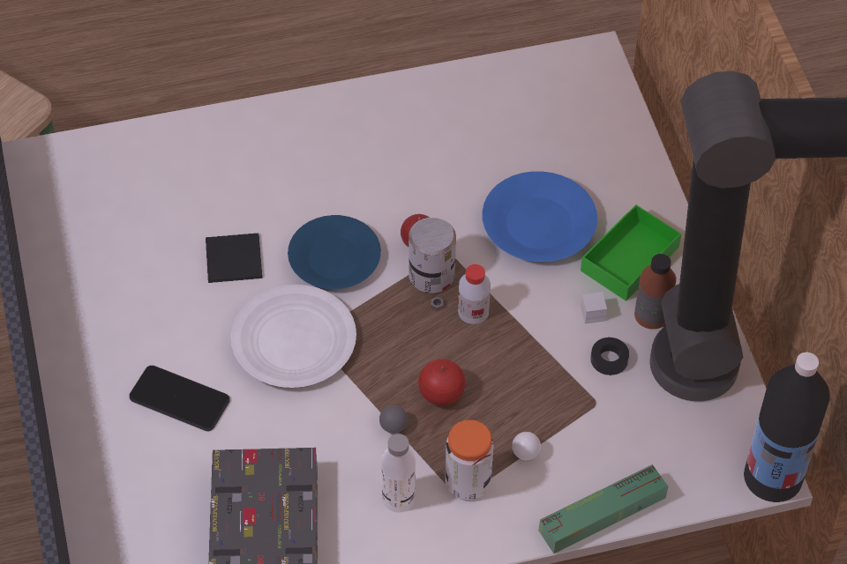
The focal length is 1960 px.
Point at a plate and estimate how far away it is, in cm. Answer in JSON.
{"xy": [293, 336], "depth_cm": 306.9}
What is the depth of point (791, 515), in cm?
318.4
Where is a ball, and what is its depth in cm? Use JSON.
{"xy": [526, 446], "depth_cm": 291.1}
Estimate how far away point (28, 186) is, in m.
3.25
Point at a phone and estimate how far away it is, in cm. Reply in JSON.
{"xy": [179, 397], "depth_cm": 299.7}
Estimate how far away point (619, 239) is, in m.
3.19
